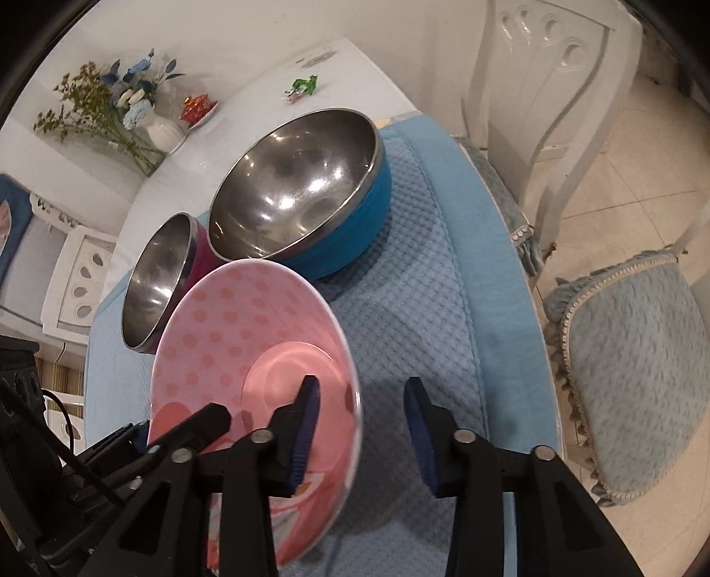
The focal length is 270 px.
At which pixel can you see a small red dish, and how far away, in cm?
(198,107), 47.8 cm

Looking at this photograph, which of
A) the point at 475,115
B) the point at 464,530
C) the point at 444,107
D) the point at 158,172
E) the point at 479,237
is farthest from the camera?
the point at 444,107

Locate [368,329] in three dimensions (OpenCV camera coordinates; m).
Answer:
(0.006, 0.008, 0.155)

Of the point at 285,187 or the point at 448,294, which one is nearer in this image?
the point at 448,294

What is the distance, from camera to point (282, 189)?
0.573 ft

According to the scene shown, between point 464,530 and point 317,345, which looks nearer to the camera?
point 464,530

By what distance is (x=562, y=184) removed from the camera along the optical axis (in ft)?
0.914

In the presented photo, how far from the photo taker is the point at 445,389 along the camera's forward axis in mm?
129

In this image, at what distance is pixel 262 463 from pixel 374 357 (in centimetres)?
9.1

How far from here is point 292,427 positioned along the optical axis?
0.084m

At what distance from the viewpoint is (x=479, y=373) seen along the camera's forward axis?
0.408 ft

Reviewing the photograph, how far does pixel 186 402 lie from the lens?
14.0 cm

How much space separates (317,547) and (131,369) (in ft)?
1.030

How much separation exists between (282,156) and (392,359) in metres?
0.154

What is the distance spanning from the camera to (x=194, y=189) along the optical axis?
35.2 cm

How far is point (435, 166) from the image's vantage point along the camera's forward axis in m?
0.170

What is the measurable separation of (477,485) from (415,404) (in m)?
0.045

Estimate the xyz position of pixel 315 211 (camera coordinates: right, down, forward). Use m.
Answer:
(-0.029, -0.071, 0.177)
